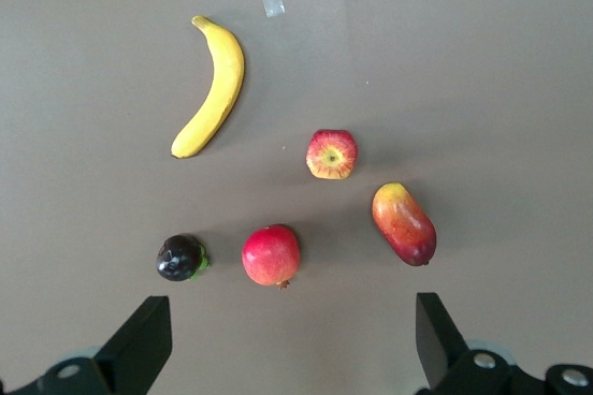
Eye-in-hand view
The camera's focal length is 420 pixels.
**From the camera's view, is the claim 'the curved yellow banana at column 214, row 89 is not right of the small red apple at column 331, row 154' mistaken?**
no

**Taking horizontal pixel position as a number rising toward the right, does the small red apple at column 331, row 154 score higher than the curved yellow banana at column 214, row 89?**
yes

